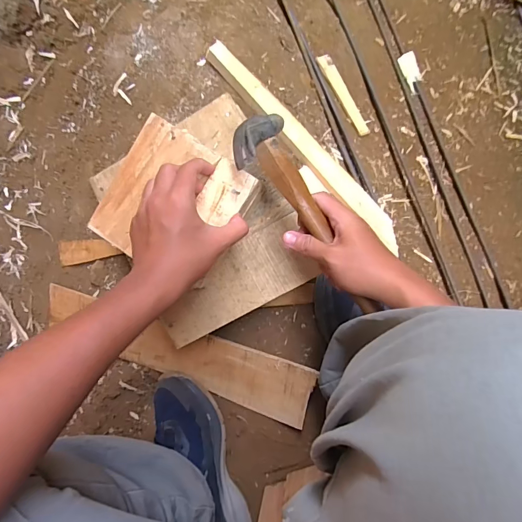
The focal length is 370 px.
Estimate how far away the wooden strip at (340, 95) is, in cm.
63.1
